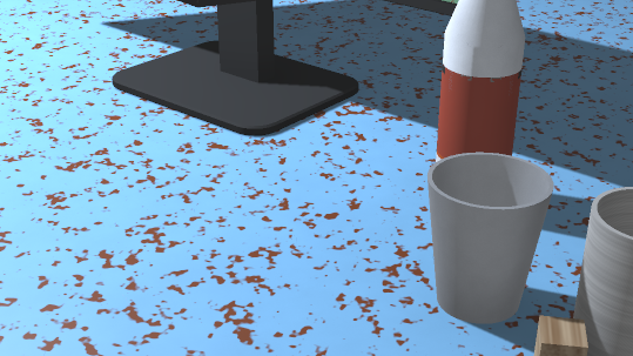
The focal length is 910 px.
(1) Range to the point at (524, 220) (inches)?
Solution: approx. 21.4 inches
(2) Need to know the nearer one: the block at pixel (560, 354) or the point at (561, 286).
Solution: the block at pixel (560, 354)
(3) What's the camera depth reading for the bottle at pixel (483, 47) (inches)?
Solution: approx. 25.8 inches
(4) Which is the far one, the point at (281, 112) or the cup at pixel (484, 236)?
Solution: the point at (281, 112)
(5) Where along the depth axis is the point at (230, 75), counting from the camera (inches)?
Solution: approx. 37.9 inches
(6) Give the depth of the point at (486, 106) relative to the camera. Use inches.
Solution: approx. 26.5 inches
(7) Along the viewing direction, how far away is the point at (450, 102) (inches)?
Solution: approx. 27.0 inches
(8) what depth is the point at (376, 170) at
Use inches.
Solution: approx. 30.9 inches
